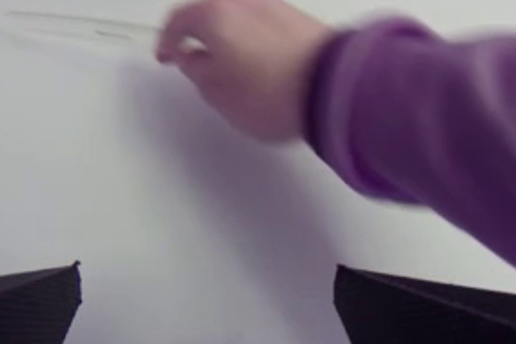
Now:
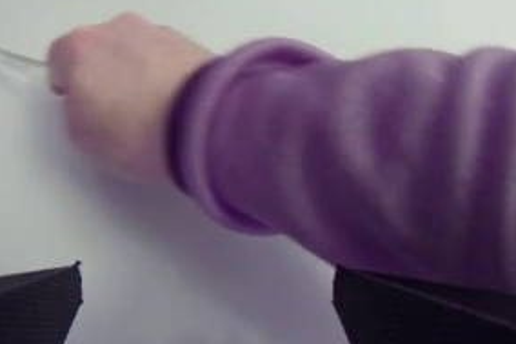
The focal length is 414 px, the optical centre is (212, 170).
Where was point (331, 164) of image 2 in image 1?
moved
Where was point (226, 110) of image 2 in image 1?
moved
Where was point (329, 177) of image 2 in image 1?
moved
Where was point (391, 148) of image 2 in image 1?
moved
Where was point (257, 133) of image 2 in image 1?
moved
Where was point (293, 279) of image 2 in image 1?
[293, 273]
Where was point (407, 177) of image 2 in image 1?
moved
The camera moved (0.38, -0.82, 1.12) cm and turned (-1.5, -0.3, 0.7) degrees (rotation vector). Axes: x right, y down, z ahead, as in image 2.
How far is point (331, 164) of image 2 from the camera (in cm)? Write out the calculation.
Same point in image 1: it moved, so can't triangulate
Estimated depth ≈ 13.3 cm
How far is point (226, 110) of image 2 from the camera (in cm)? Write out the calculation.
Same point in image 1: it moved, so can't triangulate
Estimated depth ≈ 16.5 cm
